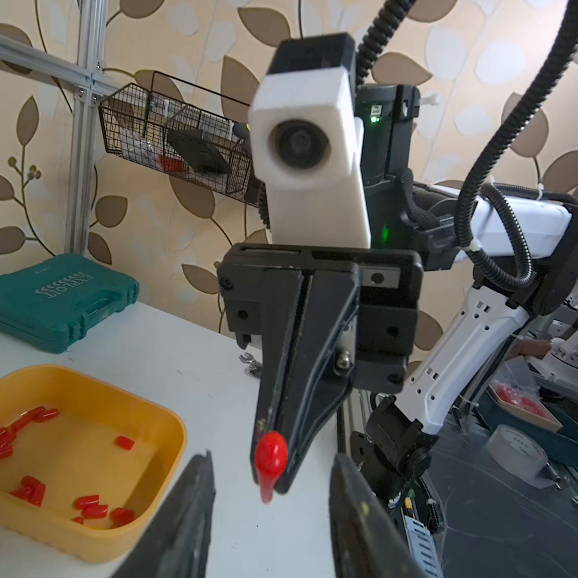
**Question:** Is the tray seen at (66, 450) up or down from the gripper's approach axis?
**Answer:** down

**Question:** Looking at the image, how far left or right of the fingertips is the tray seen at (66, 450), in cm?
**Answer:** left by 26.2 cm

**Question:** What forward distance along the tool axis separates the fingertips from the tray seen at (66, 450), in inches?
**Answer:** ~8.5 in

